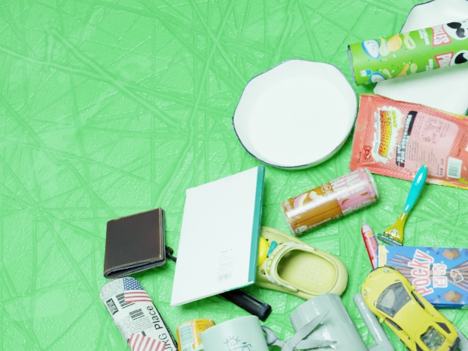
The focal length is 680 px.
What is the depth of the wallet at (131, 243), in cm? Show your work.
Edge pixels: (161, 208), (104, 276)
Real span across the view ≈ 13.9 cm
Apparent span = √((161 − 104)² + (276 − 208)²) = 89 px
Distance = focal length × real span ÷ apparent span = 680 × 13.9 ÷ 89 = 106.2 cm
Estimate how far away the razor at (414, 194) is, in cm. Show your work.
Edge pixels: (427, 168), (383, 241)
Real span across the view ≈ 12.9 cm
Apparent span = √((427 − 383)² + (241 − 168)²) = 85 px
Distance = focal length × real span ÷ apparent span = 680 × 12.9 ÷ 85 = 103.2 cm
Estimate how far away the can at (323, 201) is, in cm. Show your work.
Edge pixels: (286, 220), (375, 182)
Real span across the view ≈ 14.8 cm
Apparent span = √((375 − 286)² + (220 − 182)²) = 97 px
Distance = focal length × real span ÷ apparent span = 680 × 14.8 ÷ 97 = 103.8 cm
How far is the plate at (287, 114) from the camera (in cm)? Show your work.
Edge pixels: (233, 114), (356, 114)
Real span across the view ≈ 20.3 cm
Apparent span = 356 − 233 = 123 px
Distance = focal length × real span ÷ apparent span = 680 × 20.3 ÷ 123 = 112.2 cm
